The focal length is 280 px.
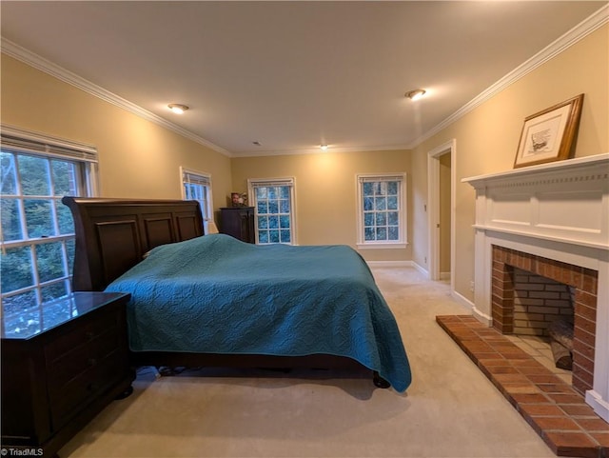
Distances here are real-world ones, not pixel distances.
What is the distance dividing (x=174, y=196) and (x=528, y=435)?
12.4ft

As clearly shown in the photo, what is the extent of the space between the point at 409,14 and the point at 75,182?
2716mm

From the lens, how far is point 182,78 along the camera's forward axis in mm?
2271

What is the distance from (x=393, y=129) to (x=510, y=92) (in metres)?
1.70

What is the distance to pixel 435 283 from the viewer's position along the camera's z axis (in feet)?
14.1

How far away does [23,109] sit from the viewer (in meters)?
1.81

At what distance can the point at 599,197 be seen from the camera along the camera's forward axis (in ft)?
5.23

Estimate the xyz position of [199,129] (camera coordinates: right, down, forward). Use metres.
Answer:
(-1.44, -1.35, 3.79)

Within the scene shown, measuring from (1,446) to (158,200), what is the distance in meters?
2.02

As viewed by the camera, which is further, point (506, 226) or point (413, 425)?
point (506, 226)

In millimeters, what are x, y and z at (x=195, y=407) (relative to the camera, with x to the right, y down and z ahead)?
(-709, 1158, 1805)

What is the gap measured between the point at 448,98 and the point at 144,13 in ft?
9.07

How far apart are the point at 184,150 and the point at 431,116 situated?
10.8ft

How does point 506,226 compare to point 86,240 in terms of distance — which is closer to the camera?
point 86,240

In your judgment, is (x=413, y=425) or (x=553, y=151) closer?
(x=413, y=425)

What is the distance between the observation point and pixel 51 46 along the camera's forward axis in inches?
70.2

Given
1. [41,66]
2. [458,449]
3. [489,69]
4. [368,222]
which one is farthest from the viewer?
[368,222]

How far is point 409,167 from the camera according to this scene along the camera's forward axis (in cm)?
527

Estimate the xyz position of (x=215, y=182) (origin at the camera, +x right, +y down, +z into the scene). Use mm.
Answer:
(-1526, -800, 4758)

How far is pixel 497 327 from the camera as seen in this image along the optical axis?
261 cm

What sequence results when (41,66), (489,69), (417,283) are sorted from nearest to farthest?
(41,66) → (489,69) → (417,283)

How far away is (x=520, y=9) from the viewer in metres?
1.56

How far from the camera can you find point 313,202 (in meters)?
5.46
